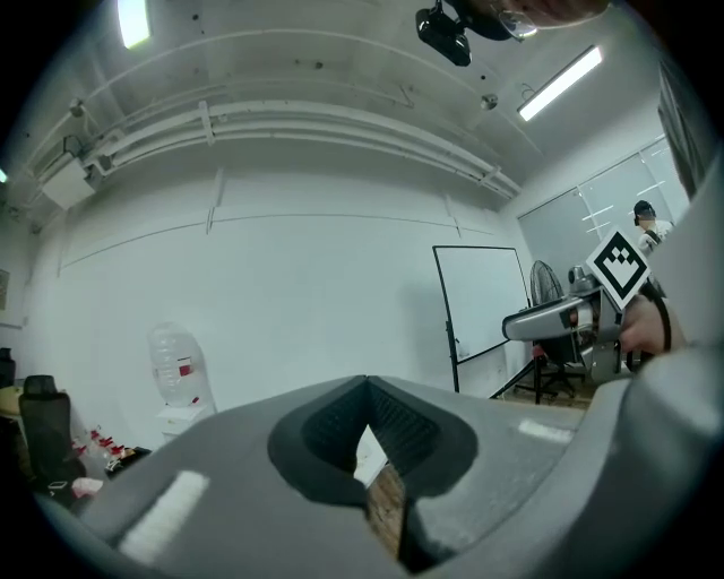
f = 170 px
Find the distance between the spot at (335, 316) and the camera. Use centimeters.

It's roughly 118.1 centimeters from the lens.

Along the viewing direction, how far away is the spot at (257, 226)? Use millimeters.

About 1126 millimeters.

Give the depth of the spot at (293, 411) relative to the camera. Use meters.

0.062 meters from the camera.

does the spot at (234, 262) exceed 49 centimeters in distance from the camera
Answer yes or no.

Yes

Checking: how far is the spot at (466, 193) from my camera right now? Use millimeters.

About 2116 millimeters from the camera.

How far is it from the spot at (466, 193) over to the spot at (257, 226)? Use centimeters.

About 272.2 centimeters apart.

